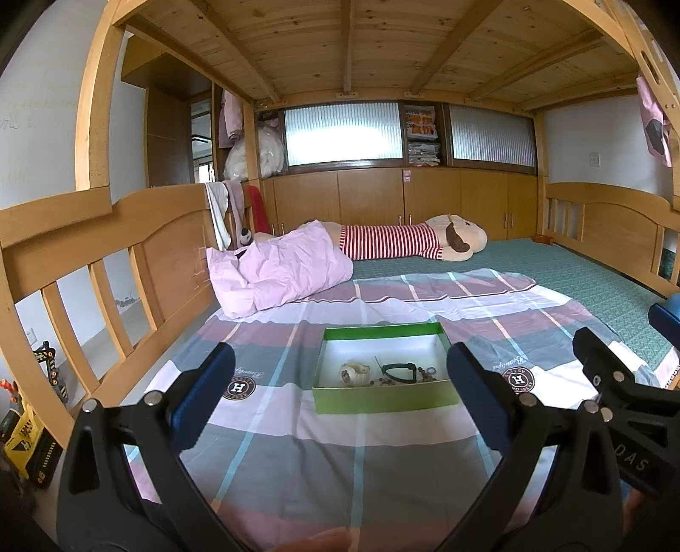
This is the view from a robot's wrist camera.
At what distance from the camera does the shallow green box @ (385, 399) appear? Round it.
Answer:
approx. 16in
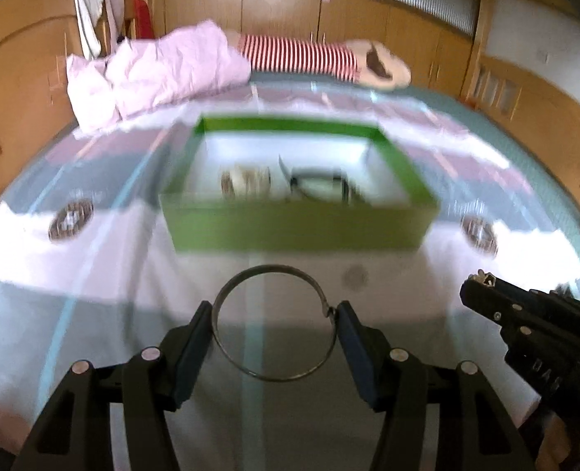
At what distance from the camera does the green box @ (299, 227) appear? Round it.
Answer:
approx. 9in
